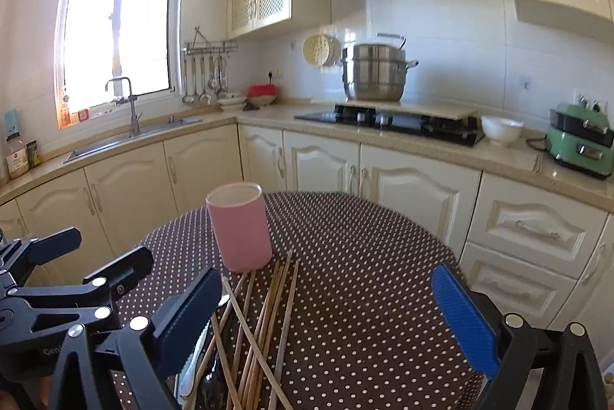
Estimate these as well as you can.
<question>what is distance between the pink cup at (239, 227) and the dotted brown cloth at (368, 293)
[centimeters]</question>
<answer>They're about 18.7 centimeters apart.</answer>
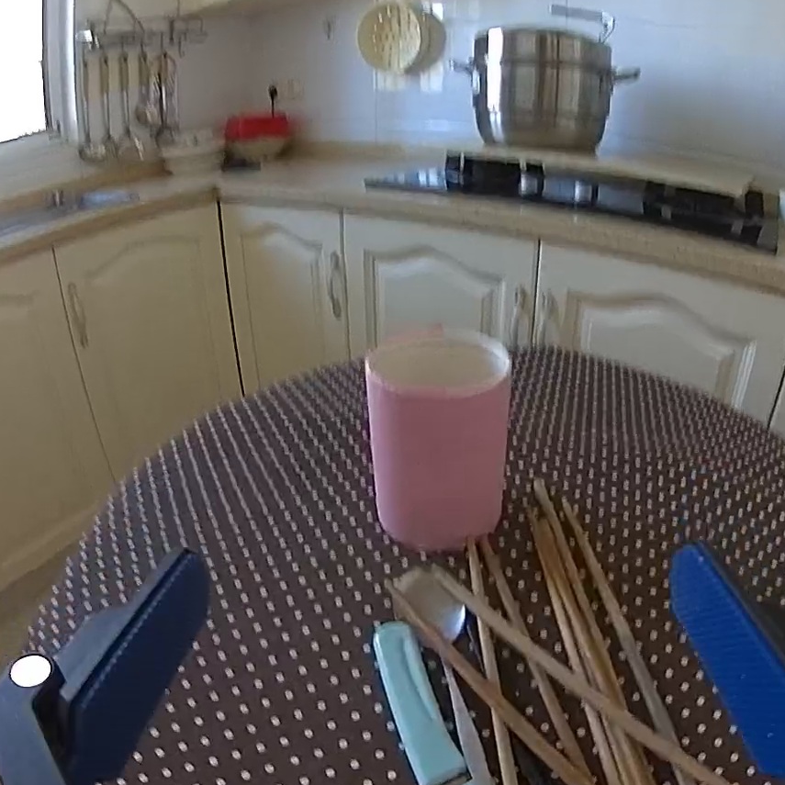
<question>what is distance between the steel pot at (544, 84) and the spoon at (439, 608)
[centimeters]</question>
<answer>They're about 95.1 centimeters apart.</answer>
